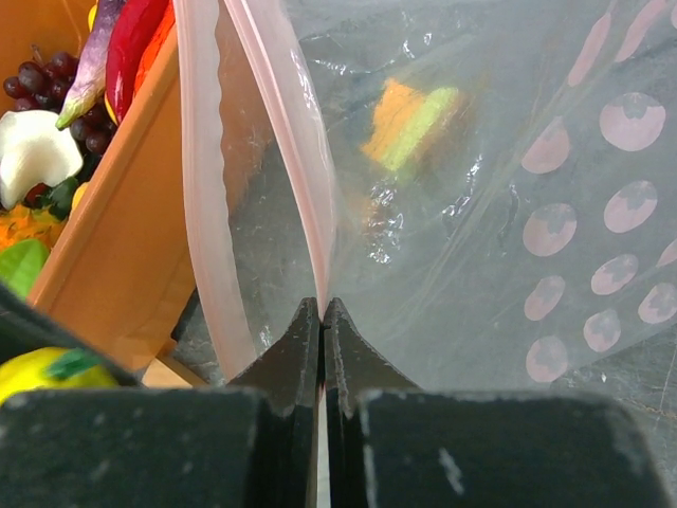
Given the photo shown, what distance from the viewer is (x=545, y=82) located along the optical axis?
313 mm

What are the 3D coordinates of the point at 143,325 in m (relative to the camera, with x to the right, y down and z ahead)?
(-0.152, 0.056, 0.351)

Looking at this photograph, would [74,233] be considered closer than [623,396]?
Yes

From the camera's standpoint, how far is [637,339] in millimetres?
295

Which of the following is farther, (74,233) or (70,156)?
(70,156)

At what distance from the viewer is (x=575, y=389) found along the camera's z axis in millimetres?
298

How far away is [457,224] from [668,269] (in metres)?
0.134

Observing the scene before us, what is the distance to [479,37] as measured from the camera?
0.323 m

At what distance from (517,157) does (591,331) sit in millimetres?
126

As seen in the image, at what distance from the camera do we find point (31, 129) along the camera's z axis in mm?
402

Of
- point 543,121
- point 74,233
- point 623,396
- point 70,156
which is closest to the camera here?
point 74,233

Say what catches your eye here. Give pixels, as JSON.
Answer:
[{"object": "pink zipper", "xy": [203, 212]}]

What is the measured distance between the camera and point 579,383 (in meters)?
0.298

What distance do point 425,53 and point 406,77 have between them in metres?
0.022

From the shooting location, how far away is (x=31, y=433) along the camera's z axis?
0.104 ft

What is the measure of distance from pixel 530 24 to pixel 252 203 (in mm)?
233

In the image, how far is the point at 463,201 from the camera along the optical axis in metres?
0.320

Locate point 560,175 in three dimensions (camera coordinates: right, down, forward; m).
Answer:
(0.149, -0.053, 0.310)
